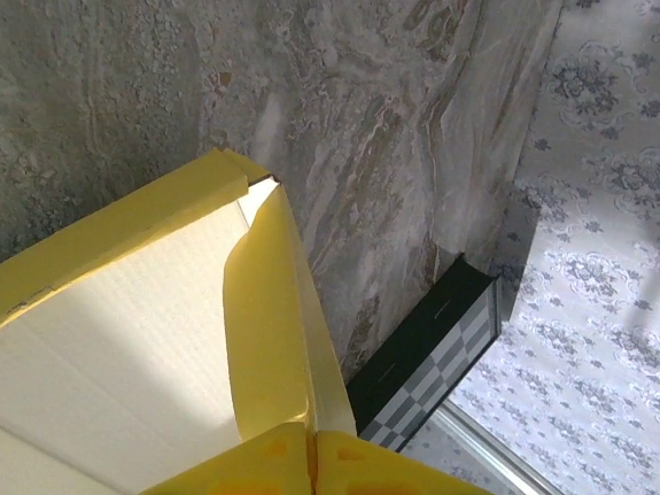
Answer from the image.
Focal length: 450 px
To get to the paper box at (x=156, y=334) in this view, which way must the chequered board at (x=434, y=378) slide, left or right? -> left
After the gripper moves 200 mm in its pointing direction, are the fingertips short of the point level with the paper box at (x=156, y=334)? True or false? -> false
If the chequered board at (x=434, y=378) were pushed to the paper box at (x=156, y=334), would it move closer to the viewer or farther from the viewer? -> closer
